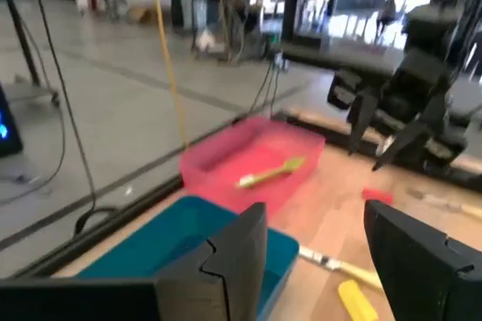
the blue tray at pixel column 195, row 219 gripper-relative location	14.6 cm left, 17.8 cm down and 28.6 cm forward
